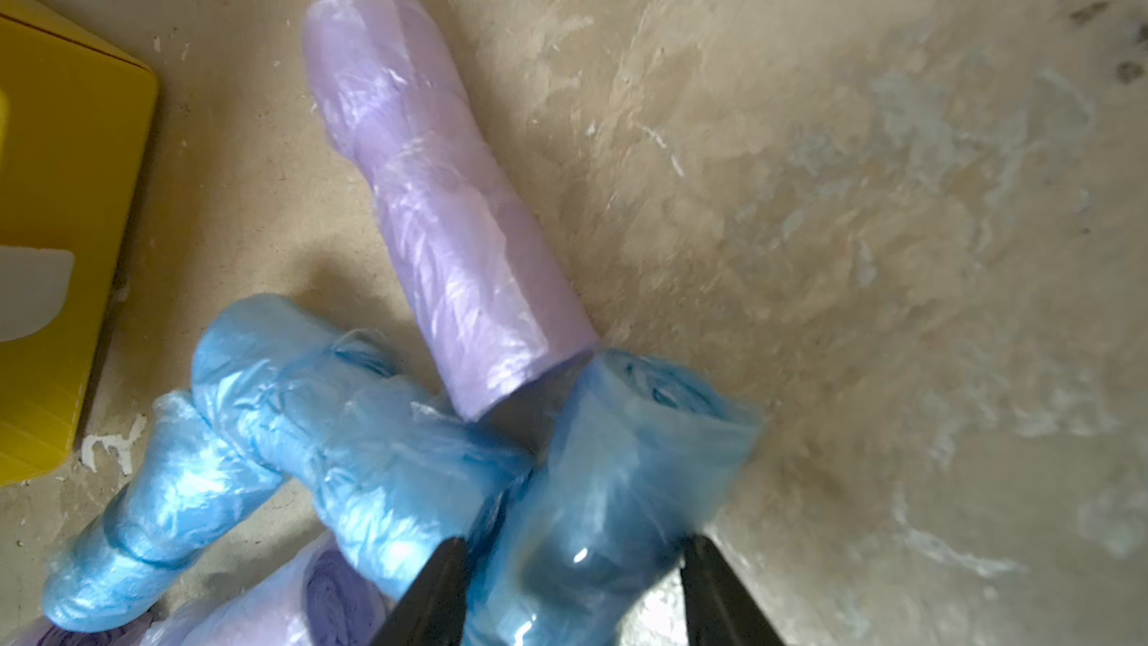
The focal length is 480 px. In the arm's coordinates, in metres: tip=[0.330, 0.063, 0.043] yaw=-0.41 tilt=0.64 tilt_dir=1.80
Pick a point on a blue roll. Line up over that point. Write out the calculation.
Blue roll: at (600, 500)
Spot straight below the gripper: (574, 565)
Error right in the picture: about 0.007 m
Error up in the picture: about 0.013 m
Picture right, in the arm's axes = (cos(yaw), sin(yaw)) = (cos(-0.41), sin(-0.41)) = (0.917, -0.399)
Picture up, in the arm's axes = (-sin(yaw), cos(yaw)) = (0.399, 0.917)
Move = error right * picture right + error up * picture up = 0.007 * (0.917, -0.399) + 0.013 * (0.399, 0.917) = (0.012, 0.009) m
Target = tip + move = (0.330, 0.063) + (0.012, 0.009) = (0.342, 0.072) m
Distance to move = sqrt(0.012^2 + 0.009^2) = 0.015 m
Already lined up (within 0.02 m)? 0.015 < 0.02, so yes
